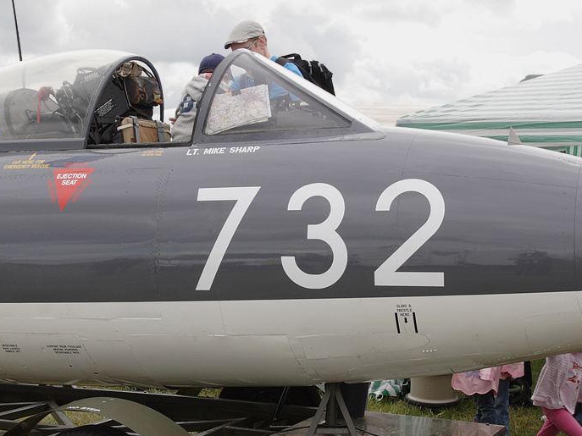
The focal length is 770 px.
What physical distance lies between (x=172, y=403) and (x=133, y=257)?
1.81 meters

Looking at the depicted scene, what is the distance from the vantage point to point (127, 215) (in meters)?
4.12

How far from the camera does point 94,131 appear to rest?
4754mm

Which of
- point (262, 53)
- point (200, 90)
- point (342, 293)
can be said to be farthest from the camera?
point (262, 53)

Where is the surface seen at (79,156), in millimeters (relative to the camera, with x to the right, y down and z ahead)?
(-1241, -361, 4530)

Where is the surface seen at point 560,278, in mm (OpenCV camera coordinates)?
(1220, 277, 3499)

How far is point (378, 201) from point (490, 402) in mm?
2689

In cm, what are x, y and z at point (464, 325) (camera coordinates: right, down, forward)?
(83, 51, 366)

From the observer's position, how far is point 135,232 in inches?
161

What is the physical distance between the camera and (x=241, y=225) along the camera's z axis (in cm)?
389

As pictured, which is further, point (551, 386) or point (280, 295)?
point (551, 386)

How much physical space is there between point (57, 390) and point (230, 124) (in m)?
2.91

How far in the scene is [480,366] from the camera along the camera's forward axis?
3.89 meters

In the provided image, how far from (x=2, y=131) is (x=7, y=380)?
5.17 ft

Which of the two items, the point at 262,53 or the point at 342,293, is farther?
the point at 262,53

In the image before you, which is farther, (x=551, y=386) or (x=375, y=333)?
(x=551, y=386)

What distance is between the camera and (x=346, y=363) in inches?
155

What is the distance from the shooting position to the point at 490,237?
358 centimetres

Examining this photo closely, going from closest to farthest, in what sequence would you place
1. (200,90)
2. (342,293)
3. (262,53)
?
(342,293)
(200,90)
(262,53)

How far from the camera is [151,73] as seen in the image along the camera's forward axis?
216 inches

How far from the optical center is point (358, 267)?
3692 millimetres

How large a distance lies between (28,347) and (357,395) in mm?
2016

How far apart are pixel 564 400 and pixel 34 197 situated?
3.61 m
